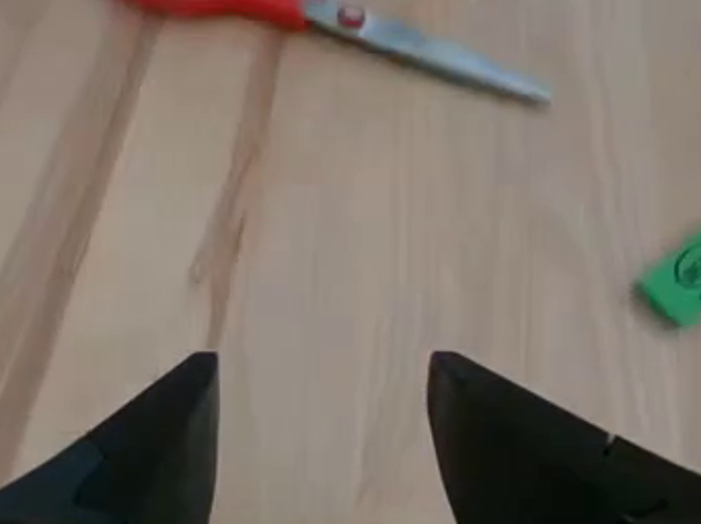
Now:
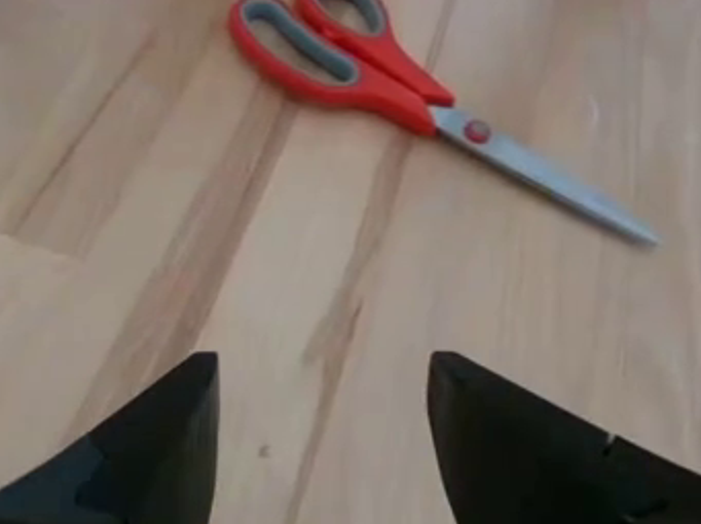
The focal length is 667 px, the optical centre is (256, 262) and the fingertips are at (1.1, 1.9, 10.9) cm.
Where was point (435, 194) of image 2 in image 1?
[314, 88]
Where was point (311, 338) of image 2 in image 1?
[196, 256]
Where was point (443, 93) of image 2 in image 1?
out of view
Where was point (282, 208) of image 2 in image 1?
[153, 130]
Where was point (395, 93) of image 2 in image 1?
out of view
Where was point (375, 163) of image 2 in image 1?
[247, 66]
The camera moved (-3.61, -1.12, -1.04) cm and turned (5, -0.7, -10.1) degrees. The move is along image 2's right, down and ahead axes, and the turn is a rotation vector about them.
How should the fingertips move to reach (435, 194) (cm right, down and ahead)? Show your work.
In image 1: (314, 88)
Lens distortion: small
Corrected for the turn = (314, 88) rotated by (-5, 0.7, 10.1) degrees = (345, 162)
Shift in x = 345 - 435 = -90 px
Pixels from centre = 345 - 256 = 89 px
Depth = (focal length * move right - pixels from centre * move ahead) / shift = (667 * (-3.61) - 89 * (-1.04)) / (-90) = (-2407.87 - (-92.56)) / (-90) = -2315.31 / (-90) = 25.7 cm
Right of the camera = (x - centre x) * depth / focal length = (435 - 256) * 25.7 / 667 = 6.9 cm
Down from the camera = (y - centre y) * depth / focal length = (194 - 262) * 25.7 / 667 = -2.6 cm
Offset = (right, down, depth) - fingertips = (6.9, -2.6, 25.7) - (1.1, 1.9, 10.9) = (5.8, -4.5, 14.8) cm
Would the fingertips close on that exact spot? no
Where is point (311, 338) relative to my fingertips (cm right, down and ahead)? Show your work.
In image 1: (196, 256)
Lens distortion: small
Corrected for the turn = (196, 256) rotated by (-5, 0.7, 10.1) degrees = (201, 304)
Shift in x = 201 - 311 = -110 px
Pixels from centre = 201 - 256 = -55 px
Depth = (focal length * move right - pixels from centre * move ahead) / shift = (667 * (-3.61) - (-55) * (-1.04)) / (-110) = (-2407.87 - 57.2) / (-110) = -2465.07 / (-110) = 22.4 cm
Right of the camera = (x - centre x) * depth / focal length = (311 - 256) * 22.4 / 667 = 1.8 cm
Down from the camera = (y - centre y) * depth / focal length = (338 - 262) * 22.4 / 667 = 2.6 cm
Offset = (right, down, depth) - fingertips = (1.8, 2.6, 22.4) - (1.1, 1.9, 10.9) = (0.7, 0.7, 11.5) cm
Would the fingertips close on that exact spot? no
